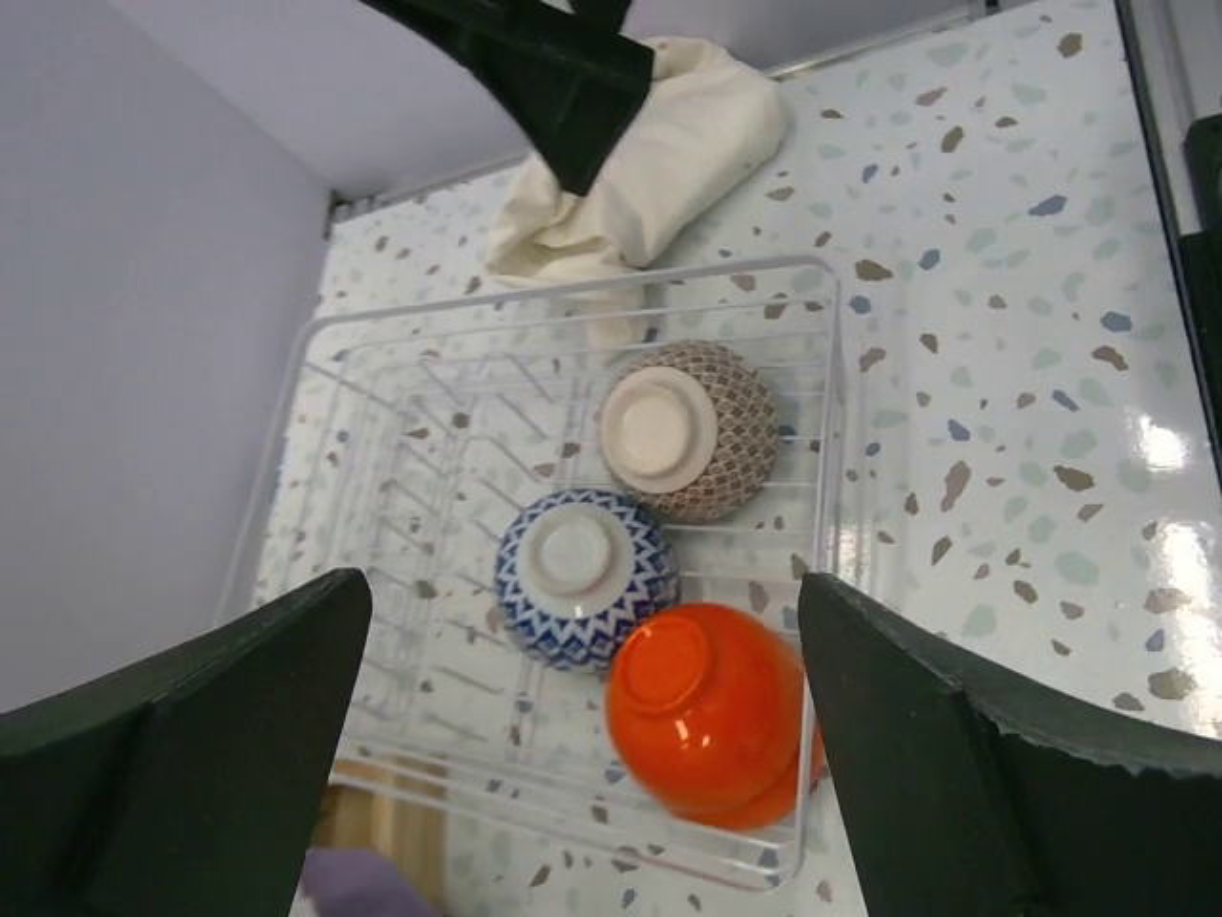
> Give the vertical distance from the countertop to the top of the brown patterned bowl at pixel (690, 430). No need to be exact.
It reaches 0.10 metres.
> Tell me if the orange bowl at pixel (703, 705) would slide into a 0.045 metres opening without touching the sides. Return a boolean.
false
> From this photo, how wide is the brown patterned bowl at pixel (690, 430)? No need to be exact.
Looks like 0.11 metres.
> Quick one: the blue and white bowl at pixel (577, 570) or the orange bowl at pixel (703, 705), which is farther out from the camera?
My answer is the blue and white bowl.
